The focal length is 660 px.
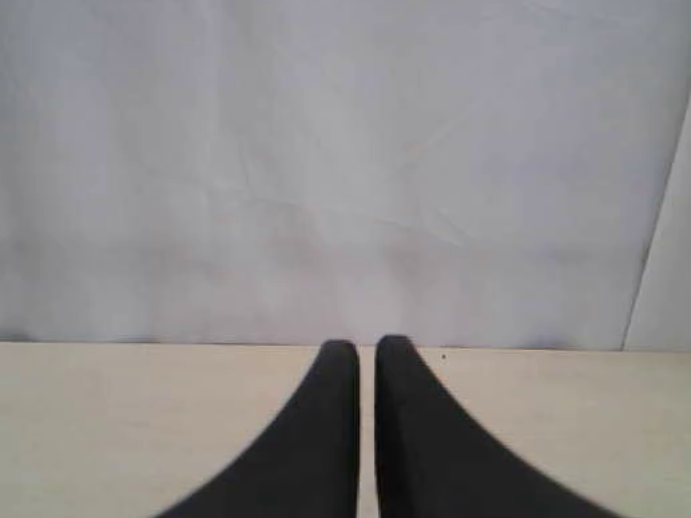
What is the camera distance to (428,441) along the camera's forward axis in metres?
0.080

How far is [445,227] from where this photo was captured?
70.5 cm

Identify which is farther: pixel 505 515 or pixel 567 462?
pixel 567 462

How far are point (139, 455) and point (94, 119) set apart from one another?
0.329 meters

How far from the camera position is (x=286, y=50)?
0.629 metres

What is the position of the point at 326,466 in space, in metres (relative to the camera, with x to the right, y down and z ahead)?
(-0.002, 0.023, 0.074)

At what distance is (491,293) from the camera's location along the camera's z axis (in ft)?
2.411

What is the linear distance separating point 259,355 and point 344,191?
20.4 cm

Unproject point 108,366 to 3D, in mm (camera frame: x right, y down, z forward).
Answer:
(-247, 112, 695)

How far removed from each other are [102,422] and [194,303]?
0.585 ft

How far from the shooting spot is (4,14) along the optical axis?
0.612 m

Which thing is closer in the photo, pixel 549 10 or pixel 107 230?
pixel 549 10

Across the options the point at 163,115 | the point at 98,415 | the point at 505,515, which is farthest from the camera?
the point at 163,115

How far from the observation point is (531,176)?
684 millimetres

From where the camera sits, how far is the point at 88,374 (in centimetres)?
67.7

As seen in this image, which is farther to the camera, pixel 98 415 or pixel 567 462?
pixel 98 415

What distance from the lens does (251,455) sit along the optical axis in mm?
78

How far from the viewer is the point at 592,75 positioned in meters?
0.645

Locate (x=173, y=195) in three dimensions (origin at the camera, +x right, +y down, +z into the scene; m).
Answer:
(-0.180, -0.066, 0.686)

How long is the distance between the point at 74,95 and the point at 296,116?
8.57 inches

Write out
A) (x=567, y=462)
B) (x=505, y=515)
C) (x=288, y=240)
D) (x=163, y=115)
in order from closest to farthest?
(x=505, y=515) < (x=567, y=462) < (x=163, y=115) < (x=288, y=240)

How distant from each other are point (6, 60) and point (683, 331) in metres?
0.769

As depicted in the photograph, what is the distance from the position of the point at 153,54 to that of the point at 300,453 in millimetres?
620
